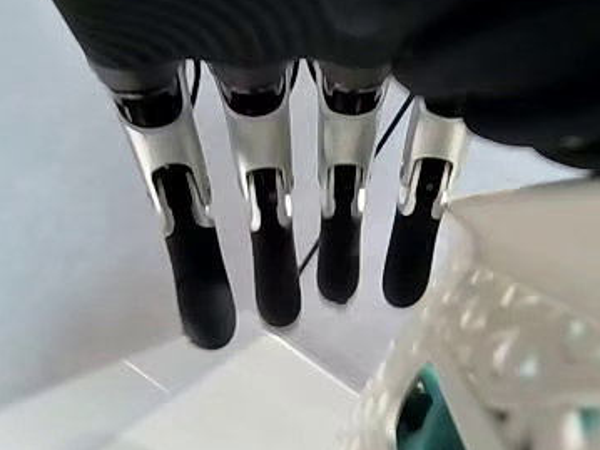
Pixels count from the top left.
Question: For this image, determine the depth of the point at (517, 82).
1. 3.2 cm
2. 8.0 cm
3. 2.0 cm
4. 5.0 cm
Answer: 2

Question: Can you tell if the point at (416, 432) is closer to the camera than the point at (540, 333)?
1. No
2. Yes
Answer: 1

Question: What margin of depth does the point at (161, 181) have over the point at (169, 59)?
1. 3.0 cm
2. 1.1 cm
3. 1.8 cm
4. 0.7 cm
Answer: 1

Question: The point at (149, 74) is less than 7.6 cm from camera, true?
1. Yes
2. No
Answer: 2

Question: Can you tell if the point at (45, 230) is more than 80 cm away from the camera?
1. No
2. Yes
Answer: 1

